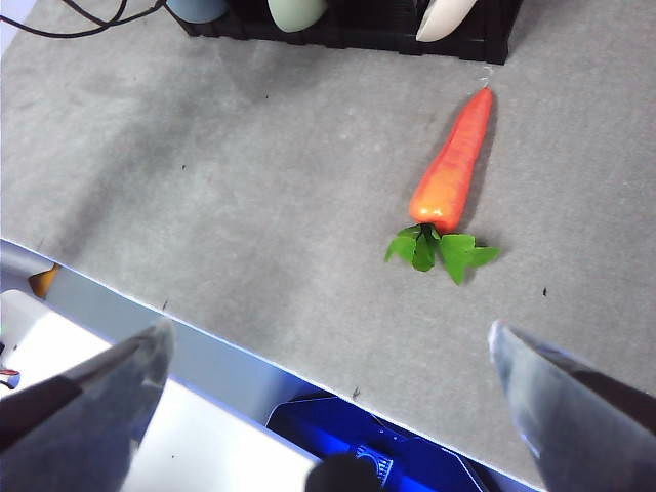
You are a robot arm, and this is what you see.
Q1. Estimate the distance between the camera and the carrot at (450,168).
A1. 0.371 m

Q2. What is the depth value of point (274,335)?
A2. 0.413 m

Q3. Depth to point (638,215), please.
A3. 0.337 m

